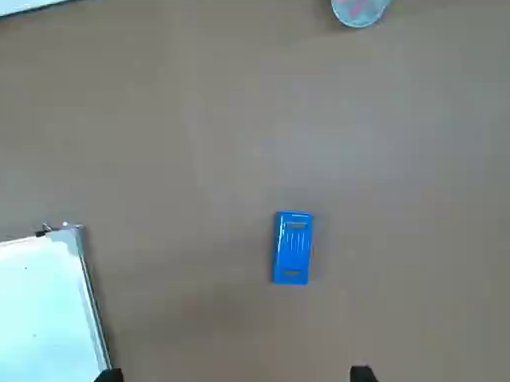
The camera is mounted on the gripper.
width of the bright blue rectangular eraser: 53 mm.
the bright blue rectangular eraser max extent: 107 mm.
